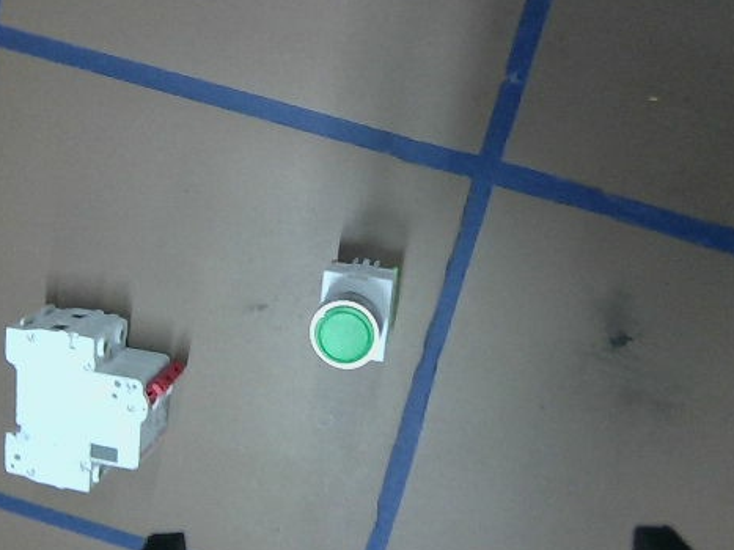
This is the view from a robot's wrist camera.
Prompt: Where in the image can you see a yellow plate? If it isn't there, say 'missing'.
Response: missing

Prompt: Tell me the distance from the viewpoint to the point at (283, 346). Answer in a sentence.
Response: The z-distance from the camera to the point at (283, 346) is 35.1 centimetres.

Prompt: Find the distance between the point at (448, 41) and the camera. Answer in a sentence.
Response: The z-distance from the camera to the point at (448, 41) is 31.0 centimetres.

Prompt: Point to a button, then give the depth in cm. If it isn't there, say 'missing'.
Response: (352, 327), 28.4 centimetres

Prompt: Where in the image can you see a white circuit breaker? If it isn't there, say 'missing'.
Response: (74, 404)

